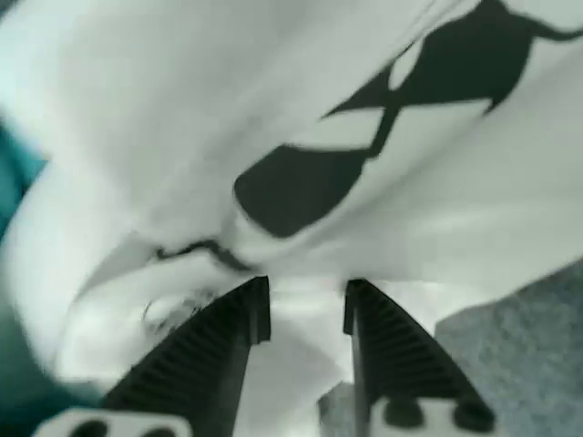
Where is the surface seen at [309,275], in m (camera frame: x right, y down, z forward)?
(0.006, 0.018, 0.134)

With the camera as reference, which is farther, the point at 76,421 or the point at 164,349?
the point at 164,349

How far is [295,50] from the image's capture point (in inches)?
4.70

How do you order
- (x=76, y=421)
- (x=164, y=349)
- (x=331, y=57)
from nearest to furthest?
1. (x=76, y=421)
2. (x=164, y=349)
3. (x=331, y=57)

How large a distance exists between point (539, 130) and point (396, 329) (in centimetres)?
7.0

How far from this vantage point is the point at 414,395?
0.082 metres

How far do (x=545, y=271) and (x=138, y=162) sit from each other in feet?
0.435

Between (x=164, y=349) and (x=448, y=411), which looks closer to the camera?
(x=448, y=411)

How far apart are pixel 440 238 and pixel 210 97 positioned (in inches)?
3.32

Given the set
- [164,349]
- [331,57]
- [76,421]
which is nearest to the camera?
[76,421]

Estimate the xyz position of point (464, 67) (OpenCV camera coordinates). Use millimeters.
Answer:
(46, -40, 109)

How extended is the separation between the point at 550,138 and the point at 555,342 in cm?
6.8

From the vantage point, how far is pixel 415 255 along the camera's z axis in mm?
132

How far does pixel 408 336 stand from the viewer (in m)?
0.102

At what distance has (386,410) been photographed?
7.5 cm

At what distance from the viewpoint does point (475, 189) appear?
0.413ft

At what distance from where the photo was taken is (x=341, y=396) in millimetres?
153

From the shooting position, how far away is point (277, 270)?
0.136 meters

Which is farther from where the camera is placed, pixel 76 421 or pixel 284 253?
pixel 284 253

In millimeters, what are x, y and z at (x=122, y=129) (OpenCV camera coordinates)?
(-51, -27, 126)

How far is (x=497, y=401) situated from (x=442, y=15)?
0.424 feet

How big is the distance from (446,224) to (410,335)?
0.044 m

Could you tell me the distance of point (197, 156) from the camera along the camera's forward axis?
0.131m
